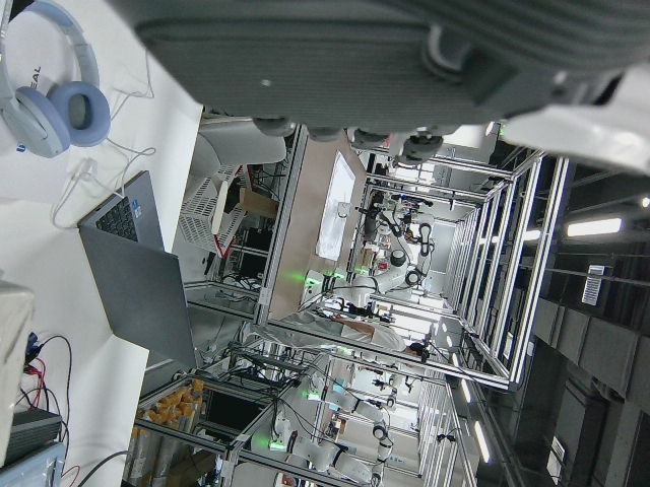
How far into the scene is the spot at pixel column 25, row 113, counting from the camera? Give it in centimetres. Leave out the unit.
62.6
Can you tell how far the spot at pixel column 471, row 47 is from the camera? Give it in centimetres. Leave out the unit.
7.8
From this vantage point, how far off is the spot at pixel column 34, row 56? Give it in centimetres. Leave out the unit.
68.5
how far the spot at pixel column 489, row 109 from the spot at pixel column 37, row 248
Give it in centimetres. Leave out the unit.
90.2
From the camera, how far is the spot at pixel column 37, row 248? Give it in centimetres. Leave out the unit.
81.4
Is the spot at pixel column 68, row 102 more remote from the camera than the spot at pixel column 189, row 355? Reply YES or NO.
NO
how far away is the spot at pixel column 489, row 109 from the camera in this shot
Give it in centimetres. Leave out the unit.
8.7
